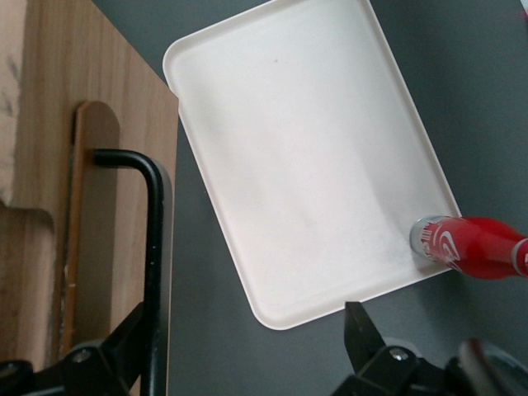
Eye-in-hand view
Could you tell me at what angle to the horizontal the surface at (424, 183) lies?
0 degrees
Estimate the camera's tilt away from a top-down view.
6 degrees
